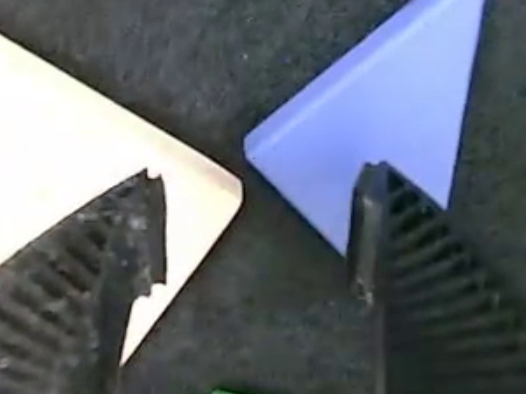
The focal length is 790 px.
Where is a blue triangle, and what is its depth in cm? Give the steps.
Pixel: (390, 102)
Edges: (357, 46), (455, 165)
Span in the image = sqrt((455 - 357)^2 + (165 - 46)^2) = 154 px
Real span ≈ 2.7 cm
Distance = focal length * real span / span in the image = 790 * 2.7 / 154 = 13.9 cm
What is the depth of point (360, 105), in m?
0.130
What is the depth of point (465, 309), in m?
0.097
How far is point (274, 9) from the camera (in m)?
0.128
